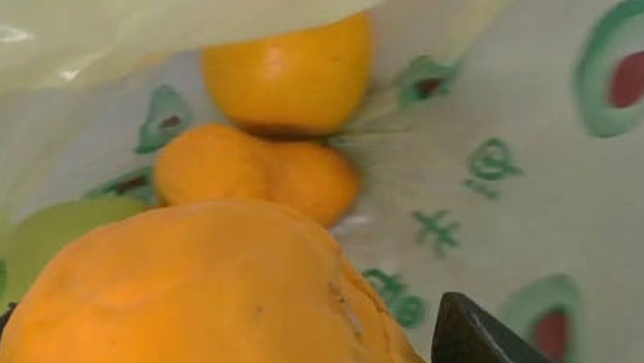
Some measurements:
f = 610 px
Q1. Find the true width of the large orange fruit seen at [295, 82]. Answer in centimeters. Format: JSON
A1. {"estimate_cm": 4.5}

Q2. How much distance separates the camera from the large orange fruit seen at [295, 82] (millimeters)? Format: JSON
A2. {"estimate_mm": 239}

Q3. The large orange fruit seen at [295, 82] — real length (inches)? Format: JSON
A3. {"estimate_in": 2.7}

